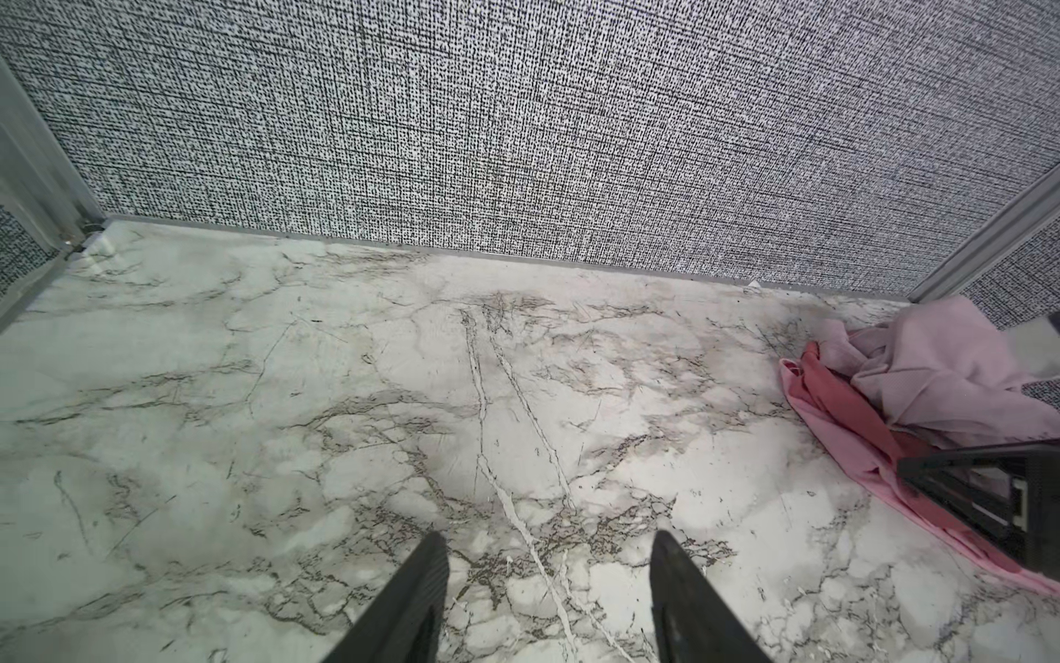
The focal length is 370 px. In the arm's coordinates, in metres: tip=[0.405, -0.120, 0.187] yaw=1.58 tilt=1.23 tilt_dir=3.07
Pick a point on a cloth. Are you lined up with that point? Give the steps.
Cloth: pixel (933, 367)
Spot straight below the gripper: (474, 645)
Error right in the image ≈ 0.392 m
Error up in the image ≈ 0.188 m
Image right, in the arm's axes = (cos(yaw), sin(yaw)) = (cos(1.58), sin(1.58)) = (-0.009, 1.000)
Image up, in the arm's axes = (-sin(yaw), cos(yaw)) = (-1.000, -0.009)
Move = error right × image right + error up × image up = 0.392 × (-0.009, 1.000) + 0.188 × (-1.000, -0.009) = (-0.192, 0.390) m
Goal = tip + move = (0.405, -0.120) + (-0.192, 0.390) = (0.213, 0.270) m
Distance to move = √((-0.192)² + 0.390²) = 0.435 m
Lined up (within 0.02 m)? 0.435 ≥ 0.02, so no
